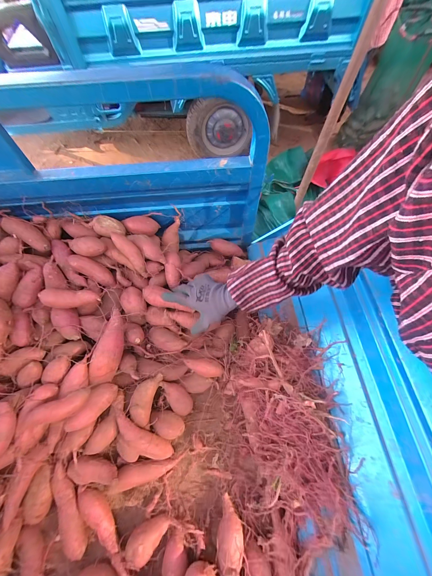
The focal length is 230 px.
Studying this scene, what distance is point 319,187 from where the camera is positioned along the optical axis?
162.9 cm

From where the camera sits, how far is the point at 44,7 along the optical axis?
3.042 ft

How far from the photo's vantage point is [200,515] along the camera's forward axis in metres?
0.442

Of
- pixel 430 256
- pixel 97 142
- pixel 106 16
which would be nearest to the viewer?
pixel 430 256

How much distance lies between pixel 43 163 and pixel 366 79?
2402mm

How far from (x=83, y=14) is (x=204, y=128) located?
2.540 ft

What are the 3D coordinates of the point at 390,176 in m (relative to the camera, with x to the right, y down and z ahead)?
(0.140, -0.090, 0.181)

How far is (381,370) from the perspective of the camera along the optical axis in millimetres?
408

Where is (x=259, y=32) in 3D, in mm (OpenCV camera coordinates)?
(222, -1322, 1164)

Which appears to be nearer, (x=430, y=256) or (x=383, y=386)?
(x=430, y=256)

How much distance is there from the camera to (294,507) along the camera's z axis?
15.95 inches

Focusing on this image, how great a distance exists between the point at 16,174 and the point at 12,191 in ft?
0.144

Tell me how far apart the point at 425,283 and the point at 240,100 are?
0.379 metres

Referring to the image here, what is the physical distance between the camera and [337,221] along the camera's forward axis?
0.836 ft

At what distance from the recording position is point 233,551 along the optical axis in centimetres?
39.0

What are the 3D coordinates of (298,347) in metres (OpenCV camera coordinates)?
(0.182, 0.130, 0.495)

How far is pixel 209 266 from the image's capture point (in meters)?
0.650

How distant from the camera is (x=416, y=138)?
0.161 metres

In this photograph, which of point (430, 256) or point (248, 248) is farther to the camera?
point (248, 248)

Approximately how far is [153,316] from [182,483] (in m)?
0.354

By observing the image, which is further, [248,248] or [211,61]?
[211,61]

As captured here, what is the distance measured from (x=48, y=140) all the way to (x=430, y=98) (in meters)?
2.446

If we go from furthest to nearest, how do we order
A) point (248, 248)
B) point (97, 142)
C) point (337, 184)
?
point (97, 142)
point (248, 248)
point (337, 184)
